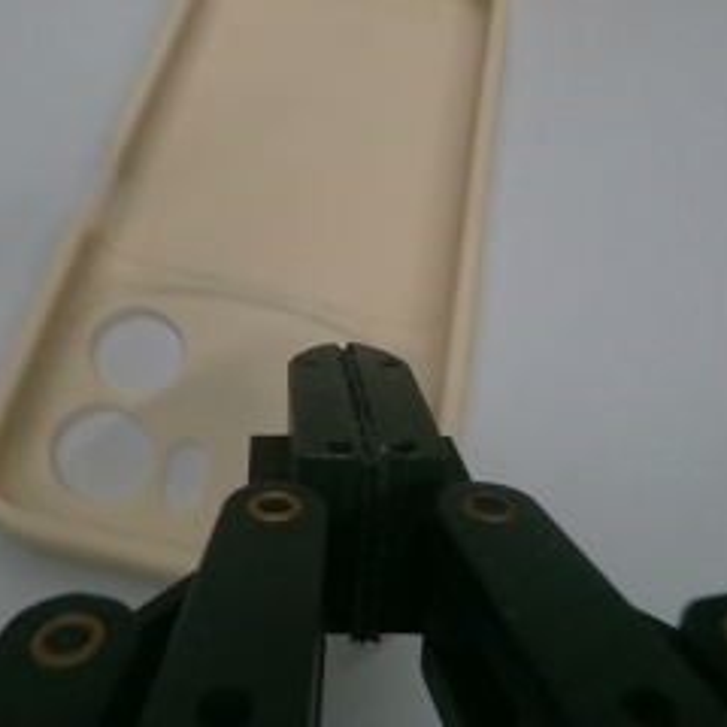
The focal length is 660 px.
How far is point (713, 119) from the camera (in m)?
0.169
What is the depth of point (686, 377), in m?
0.139
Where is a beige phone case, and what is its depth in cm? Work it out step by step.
Pixel: (277, 234)
Edges: (59, 259), (474, 303)
Span in pixels = √((474 - 59)² + (303 - 259)²) = 417 px
Physical span ≈ 8.9 cm
Depth = focal length × physical span / span in pixels = 660 × 8.9 / 417 = 14.1 cm
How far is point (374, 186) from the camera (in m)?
0.152
